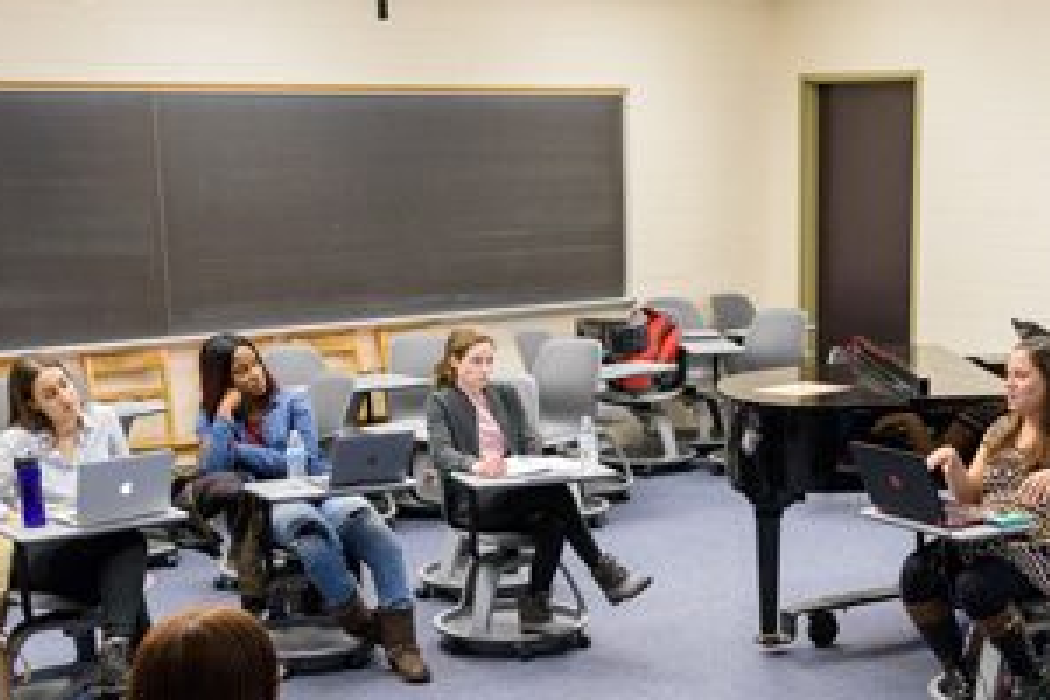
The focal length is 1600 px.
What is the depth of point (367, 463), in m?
4.70
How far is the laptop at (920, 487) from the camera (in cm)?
405.5
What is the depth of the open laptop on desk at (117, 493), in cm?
419.9
